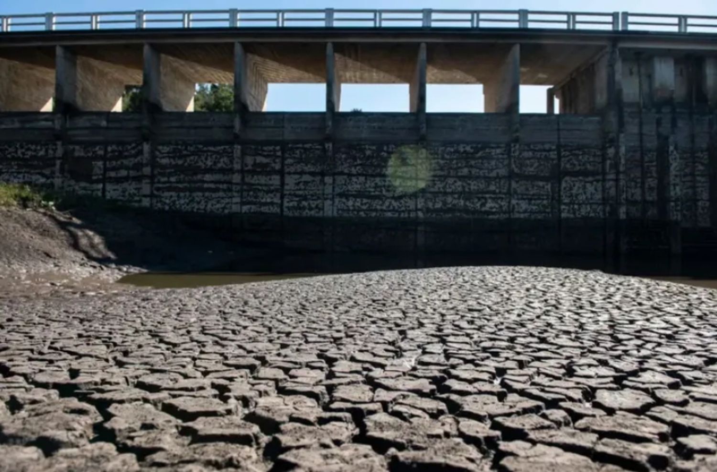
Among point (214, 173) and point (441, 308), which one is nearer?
point (441, 308)

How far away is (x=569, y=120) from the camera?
1948 cm

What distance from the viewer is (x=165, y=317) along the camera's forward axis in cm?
566

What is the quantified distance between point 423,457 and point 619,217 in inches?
774

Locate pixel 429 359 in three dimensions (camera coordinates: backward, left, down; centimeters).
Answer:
(-363, -51, 88)

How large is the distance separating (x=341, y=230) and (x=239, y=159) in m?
4.86

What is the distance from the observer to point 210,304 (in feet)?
22.0

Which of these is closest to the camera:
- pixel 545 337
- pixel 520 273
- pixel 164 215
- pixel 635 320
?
pixel 545 337

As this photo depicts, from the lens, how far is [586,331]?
4.63m

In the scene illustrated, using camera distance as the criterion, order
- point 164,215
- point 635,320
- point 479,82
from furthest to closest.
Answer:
point 479,82
point 164,215
point 635,320

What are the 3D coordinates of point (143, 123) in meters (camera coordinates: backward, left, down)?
(-19.55, 8.30, -4.35)

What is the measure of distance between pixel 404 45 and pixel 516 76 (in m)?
4.49

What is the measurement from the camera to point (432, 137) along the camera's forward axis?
19.6 m

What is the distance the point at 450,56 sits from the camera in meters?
20.8

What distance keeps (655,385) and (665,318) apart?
2836mm

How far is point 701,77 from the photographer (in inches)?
801

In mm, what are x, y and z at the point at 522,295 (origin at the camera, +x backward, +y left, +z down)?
(-6965, -2254, 819)

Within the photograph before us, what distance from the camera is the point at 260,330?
4828 millimetres

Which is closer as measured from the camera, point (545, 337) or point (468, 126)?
point (545, 337)

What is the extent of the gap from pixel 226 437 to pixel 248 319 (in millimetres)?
3329

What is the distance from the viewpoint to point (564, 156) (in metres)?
19.5

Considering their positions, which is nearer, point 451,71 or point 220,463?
point 220,463

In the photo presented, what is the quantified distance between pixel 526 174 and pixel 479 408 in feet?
60.0
